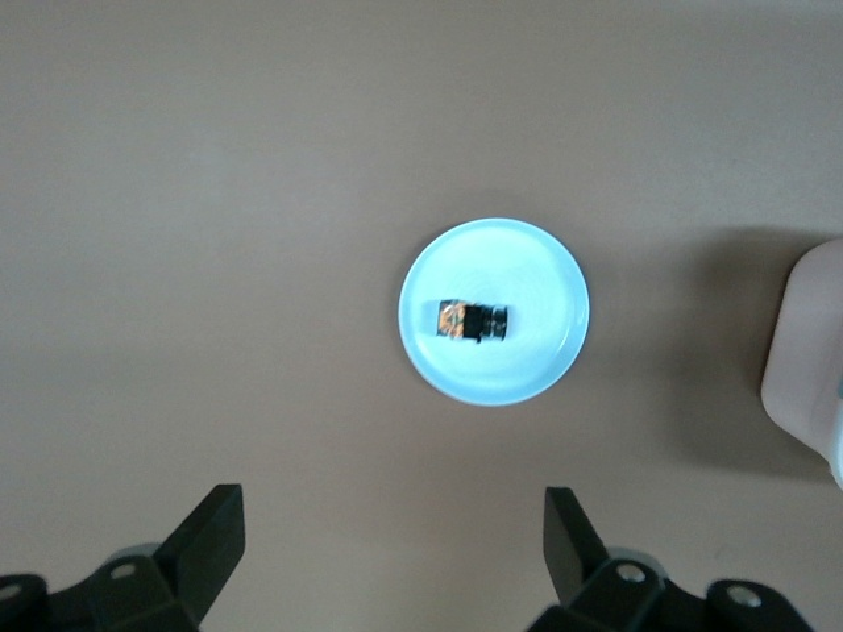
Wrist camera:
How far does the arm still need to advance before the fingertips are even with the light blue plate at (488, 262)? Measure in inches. 13.8 inches.
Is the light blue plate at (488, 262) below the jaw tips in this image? No.
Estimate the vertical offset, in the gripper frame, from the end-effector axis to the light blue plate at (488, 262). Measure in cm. Up 9.0 centimetres.
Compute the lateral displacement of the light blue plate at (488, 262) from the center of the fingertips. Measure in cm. Right 7.1 centimetres.
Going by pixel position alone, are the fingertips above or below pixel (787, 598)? Above.
